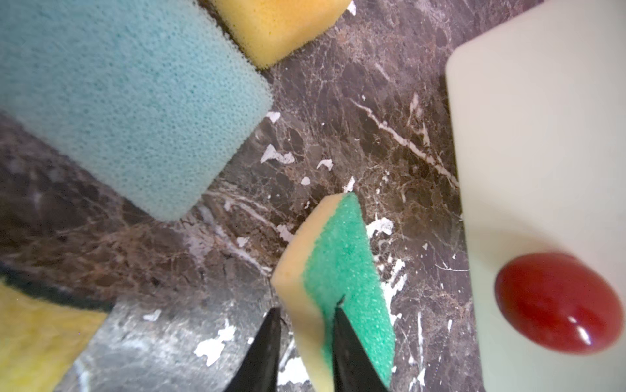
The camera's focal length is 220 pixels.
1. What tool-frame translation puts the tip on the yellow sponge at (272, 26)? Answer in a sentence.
That's 1 in to the left, 4 in up and 2 in forward.
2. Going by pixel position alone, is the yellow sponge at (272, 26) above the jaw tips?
Yes.
